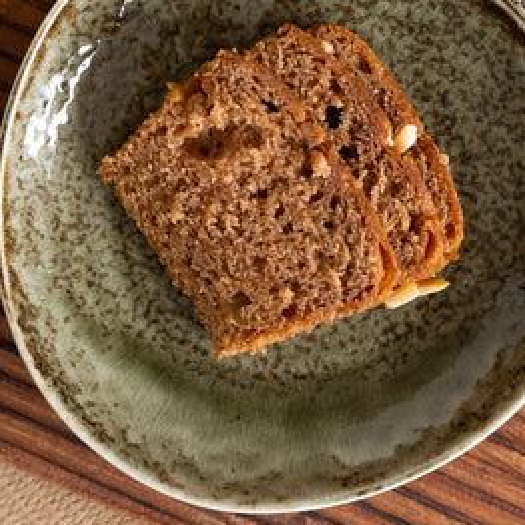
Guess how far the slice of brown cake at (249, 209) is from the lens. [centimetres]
45 cm
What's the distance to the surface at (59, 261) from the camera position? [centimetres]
46 cm
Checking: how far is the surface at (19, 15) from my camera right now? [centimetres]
46 cm
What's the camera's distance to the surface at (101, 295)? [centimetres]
46 cm
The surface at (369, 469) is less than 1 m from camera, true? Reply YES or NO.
YES
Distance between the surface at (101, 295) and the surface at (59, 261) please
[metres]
0.02 m
